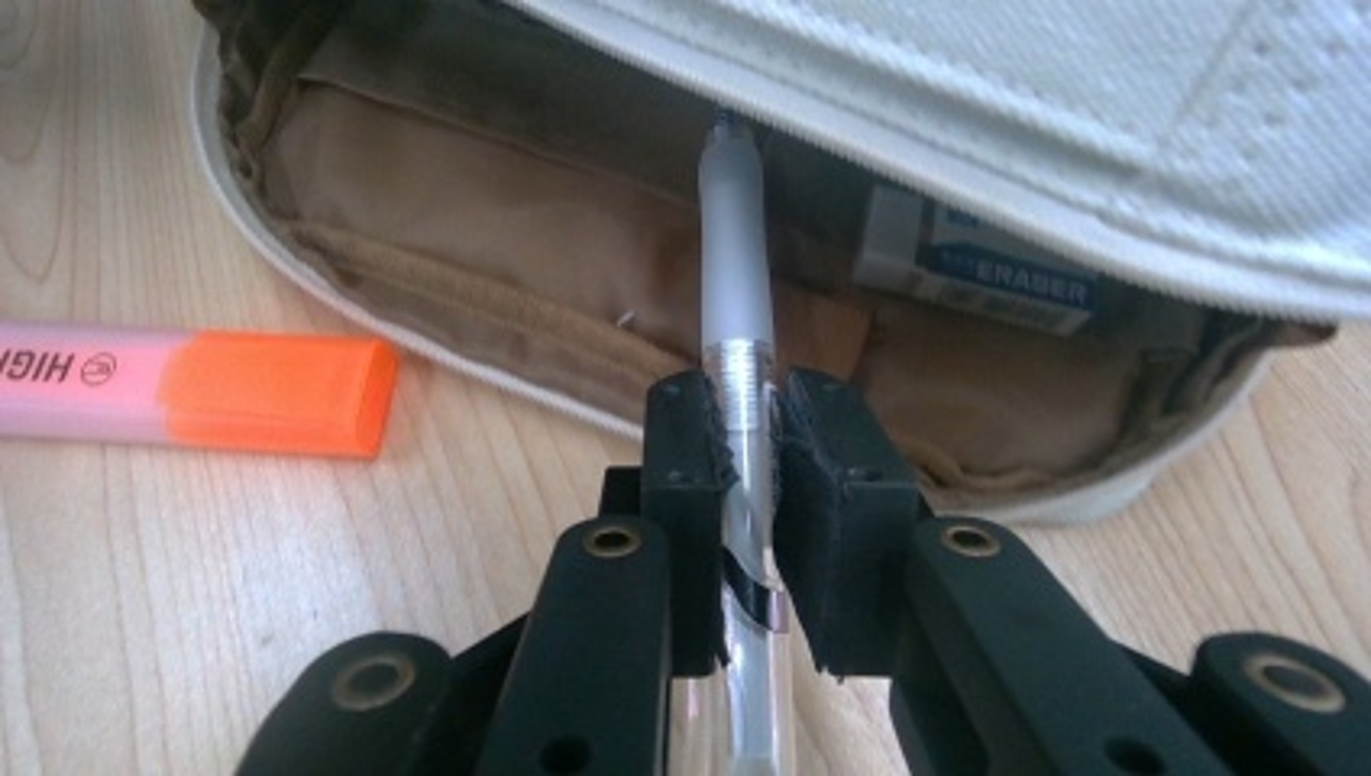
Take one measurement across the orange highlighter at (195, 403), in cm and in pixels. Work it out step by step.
Real size ≈ 2.2 cm
Endpoints: (194, 445), (199, 336)
Apparent size = √((199 - 194)² + (445 - 336)²) = 109 px
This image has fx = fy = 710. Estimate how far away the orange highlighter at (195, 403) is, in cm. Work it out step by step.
Depth = focal length × real size / apparent size = 710 × 2.2 / 109 = 14.3 cm
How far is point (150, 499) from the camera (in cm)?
14.4
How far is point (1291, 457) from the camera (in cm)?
13.1
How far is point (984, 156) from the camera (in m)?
0.086
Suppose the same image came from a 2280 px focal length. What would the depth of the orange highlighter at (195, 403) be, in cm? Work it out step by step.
Depth = focal length × real size / apparent size = 2280 × 2.2 / 109 = 46.0 cm
